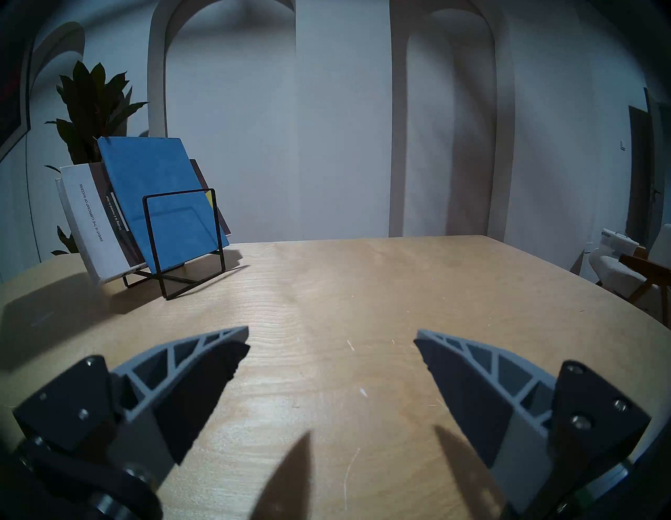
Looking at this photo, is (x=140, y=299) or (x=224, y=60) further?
(x=224, y=60)

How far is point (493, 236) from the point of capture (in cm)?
166.5

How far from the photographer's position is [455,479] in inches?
4.64

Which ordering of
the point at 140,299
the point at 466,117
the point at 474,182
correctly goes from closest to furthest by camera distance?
the point at 140,299
the point at 466,117
the point at 474,182

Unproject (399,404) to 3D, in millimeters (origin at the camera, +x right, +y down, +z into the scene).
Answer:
(48, 104, 175)

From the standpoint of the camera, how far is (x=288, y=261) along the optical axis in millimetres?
481

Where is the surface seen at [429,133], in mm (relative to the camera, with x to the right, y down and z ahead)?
(614, -792, 1522)

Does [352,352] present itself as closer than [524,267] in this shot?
Yes

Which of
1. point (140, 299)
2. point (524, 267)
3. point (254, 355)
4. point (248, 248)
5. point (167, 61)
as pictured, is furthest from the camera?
point (167, 61)

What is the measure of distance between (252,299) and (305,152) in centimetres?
116.6

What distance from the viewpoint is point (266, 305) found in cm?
31.7

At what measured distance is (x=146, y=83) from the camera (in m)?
1.105

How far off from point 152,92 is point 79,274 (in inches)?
50.23

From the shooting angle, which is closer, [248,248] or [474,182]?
[248,248]

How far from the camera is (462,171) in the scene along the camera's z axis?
161.0cm

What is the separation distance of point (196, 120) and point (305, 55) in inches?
28.46

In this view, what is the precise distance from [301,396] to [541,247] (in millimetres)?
2077

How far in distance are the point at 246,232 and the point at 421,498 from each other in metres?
1.626

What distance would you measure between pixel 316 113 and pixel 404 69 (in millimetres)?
658

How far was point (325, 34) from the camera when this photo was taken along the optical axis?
3.754ft

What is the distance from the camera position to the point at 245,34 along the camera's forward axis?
49.11 inches

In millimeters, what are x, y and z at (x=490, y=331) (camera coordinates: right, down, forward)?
(166, 75, 252)

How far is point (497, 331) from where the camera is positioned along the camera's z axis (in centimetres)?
25.1
